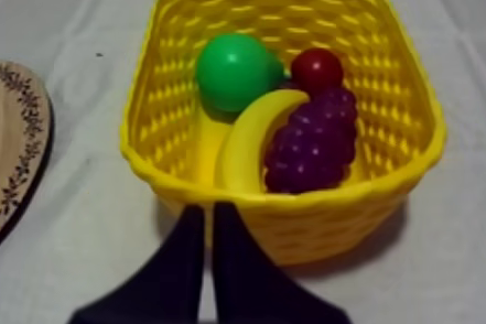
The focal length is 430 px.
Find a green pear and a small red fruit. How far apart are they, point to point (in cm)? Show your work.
Green pear: pixel (234, 72), depth ≈ 33.6 cm
Small red fruit: pixel (317, 69), depth ≈ 34.7 cm
Difference in the image plane ≈ 7.0 cm
Depth difference = 34.7 − 33.6 = 1.1 cm
Total distance = √(difference in the image plane² + depth difference²) = √(7.0² + 1.1²) = 7.1 cm
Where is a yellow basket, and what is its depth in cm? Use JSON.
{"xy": [327, 215], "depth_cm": 21.1}
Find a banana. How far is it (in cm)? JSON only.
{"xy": [245, 138], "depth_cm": 31.2}
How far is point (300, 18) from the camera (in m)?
0.362
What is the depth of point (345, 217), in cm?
21.7
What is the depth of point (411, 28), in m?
0.441
